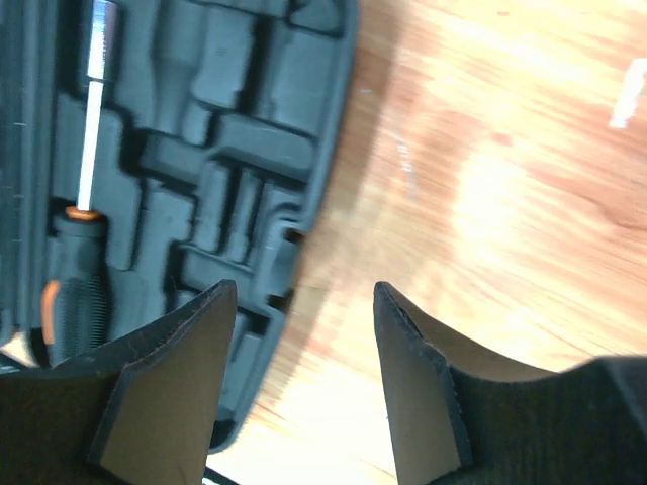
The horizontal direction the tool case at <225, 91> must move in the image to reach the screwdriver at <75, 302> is left.
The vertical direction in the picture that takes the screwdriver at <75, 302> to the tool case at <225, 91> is up.
